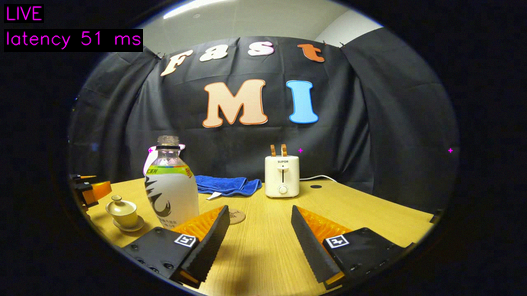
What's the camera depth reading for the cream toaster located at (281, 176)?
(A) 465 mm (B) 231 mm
(A)
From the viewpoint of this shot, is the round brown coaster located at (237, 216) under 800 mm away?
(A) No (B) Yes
(B)
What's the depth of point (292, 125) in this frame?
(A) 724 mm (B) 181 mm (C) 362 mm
(A)
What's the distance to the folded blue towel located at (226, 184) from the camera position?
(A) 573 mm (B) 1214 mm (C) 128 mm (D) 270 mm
(A)
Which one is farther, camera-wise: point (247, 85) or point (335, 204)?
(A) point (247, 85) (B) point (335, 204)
(A)
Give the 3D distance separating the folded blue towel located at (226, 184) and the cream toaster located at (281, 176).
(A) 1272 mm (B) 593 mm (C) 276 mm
(C)
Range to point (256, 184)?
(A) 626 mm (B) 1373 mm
(A)
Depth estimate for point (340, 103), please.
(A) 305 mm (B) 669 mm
(B)
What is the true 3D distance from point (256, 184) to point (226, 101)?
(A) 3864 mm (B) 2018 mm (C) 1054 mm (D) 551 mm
(D)
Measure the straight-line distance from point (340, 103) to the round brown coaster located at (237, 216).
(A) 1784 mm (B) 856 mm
(B)
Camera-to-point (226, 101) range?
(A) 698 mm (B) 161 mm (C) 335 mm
(A)
